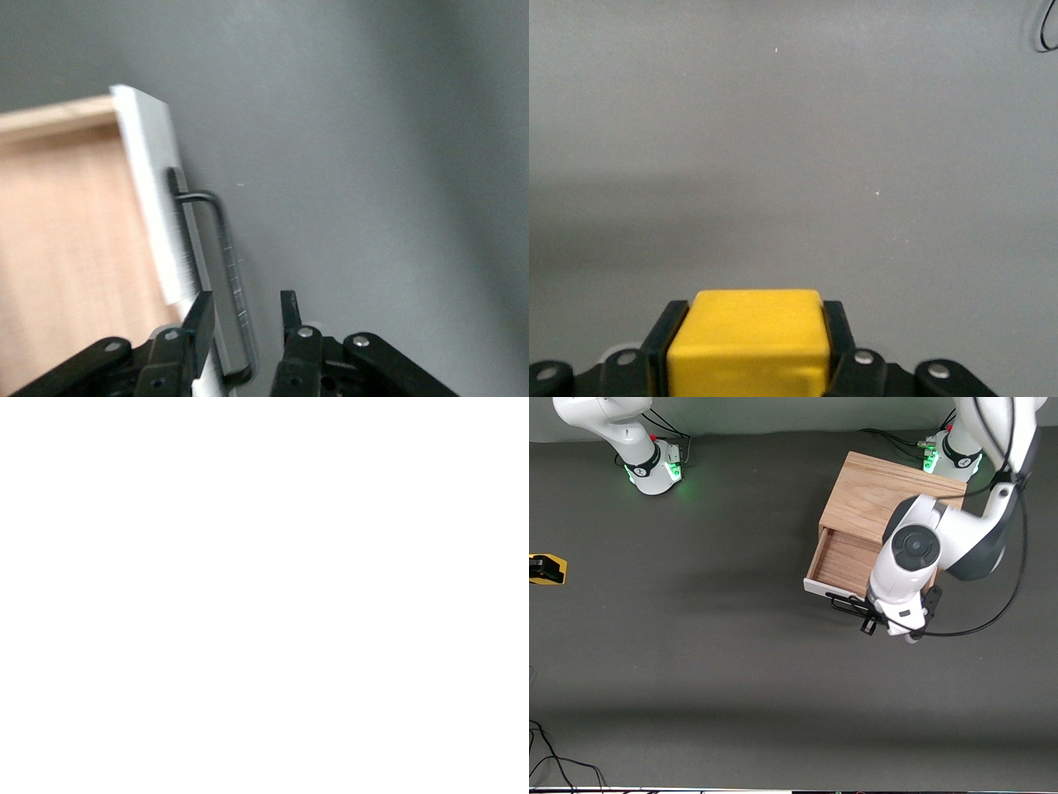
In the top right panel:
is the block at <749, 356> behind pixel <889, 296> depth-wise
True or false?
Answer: False
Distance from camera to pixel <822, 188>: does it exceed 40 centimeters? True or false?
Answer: True
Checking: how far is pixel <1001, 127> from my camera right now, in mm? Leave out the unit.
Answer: 547
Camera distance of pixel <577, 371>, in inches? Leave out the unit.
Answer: 25.6
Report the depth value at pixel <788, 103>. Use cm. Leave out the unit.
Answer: 52.8
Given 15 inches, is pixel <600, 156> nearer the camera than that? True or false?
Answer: False
